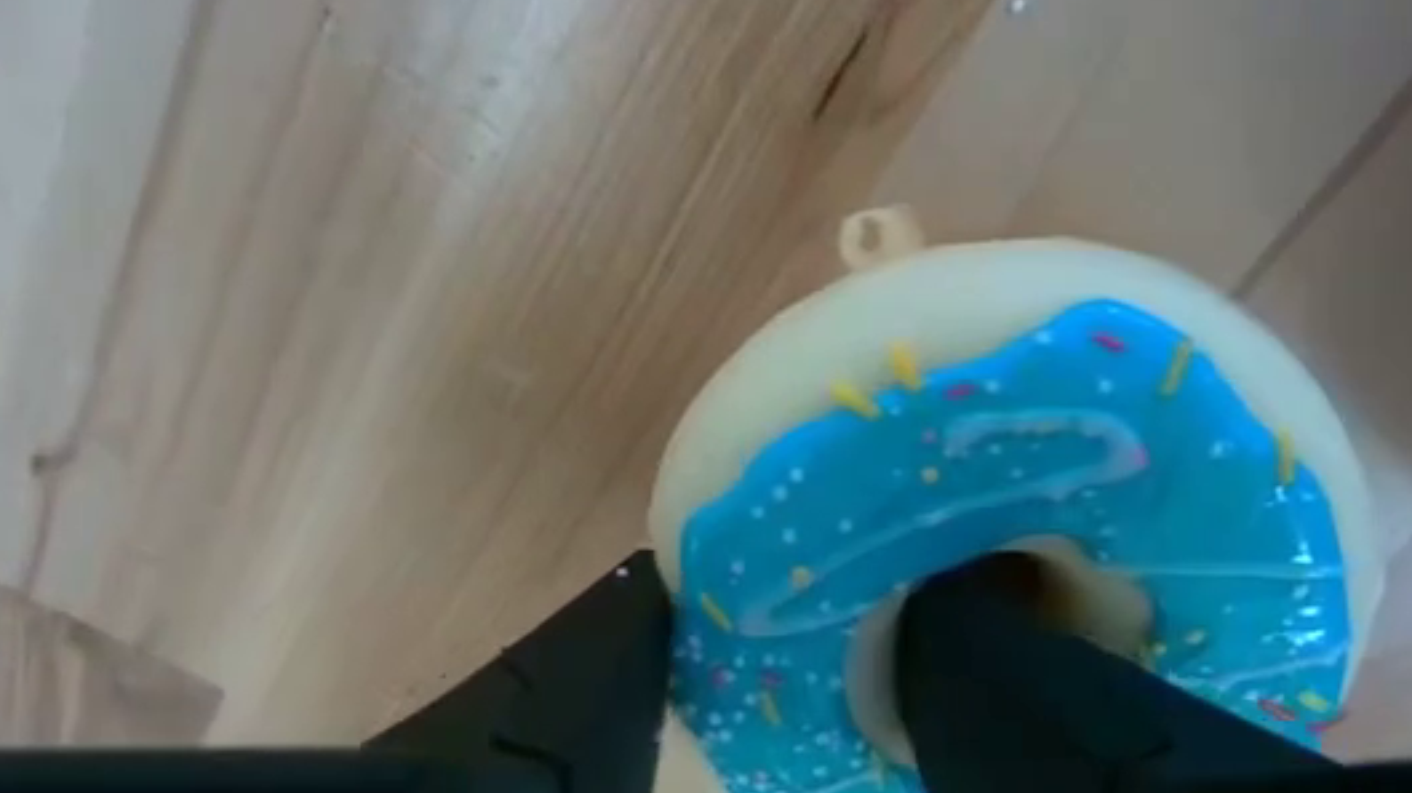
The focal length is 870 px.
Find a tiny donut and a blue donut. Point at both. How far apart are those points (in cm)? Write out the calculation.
Tiny donut: pixel (1012, 396), depth ≈ 7.8 cm
Blue donut: pixel (1085, 436), depth ≈ 7.9 cm
Gap across the image ≈ 0.8 cm
Depth gap = 7.9 − 7.8 = 0.1 cm
Total distance = √(gap across the image² + depth gap²) = √(0.8² + 0.1²) = 0.8 cm
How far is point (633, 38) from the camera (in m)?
0.093
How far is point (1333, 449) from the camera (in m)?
0.086
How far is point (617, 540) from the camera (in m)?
0.118
